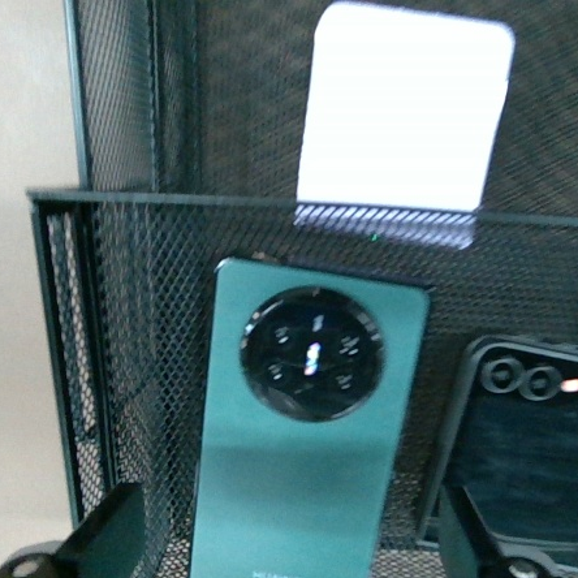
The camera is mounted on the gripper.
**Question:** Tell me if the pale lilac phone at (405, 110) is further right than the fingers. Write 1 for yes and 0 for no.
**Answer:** 1

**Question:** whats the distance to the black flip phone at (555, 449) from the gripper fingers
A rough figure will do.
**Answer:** 9 centimetres

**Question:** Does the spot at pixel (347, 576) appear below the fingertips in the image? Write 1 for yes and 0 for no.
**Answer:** 1

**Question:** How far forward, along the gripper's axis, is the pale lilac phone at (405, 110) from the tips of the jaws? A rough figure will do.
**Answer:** 5 centimetres

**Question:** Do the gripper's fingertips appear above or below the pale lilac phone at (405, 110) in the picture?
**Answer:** below

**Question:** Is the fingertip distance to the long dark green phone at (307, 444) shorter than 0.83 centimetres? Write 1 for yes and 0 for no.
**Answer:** 0

